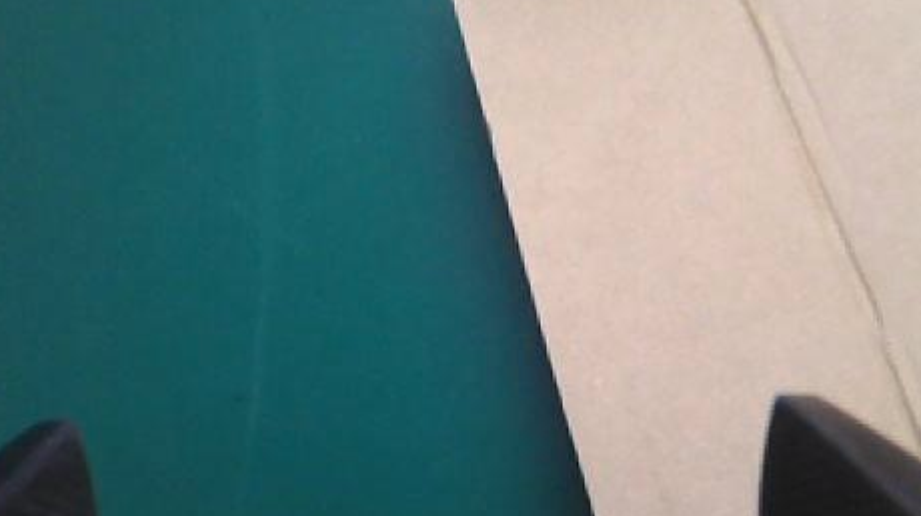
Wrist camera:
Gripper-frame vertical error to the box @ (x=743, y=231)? 1.8 inches down
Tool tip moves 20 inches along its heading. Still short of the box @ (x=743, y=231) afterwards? no
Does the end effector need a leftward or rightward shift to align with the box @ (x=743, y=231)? right
